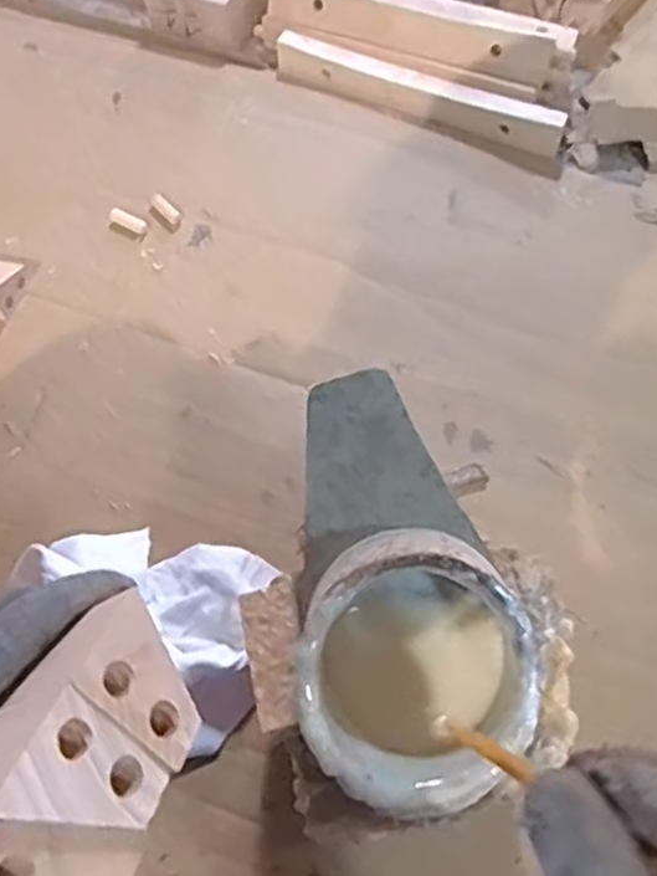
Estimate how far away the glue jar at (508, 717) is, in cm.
30.2
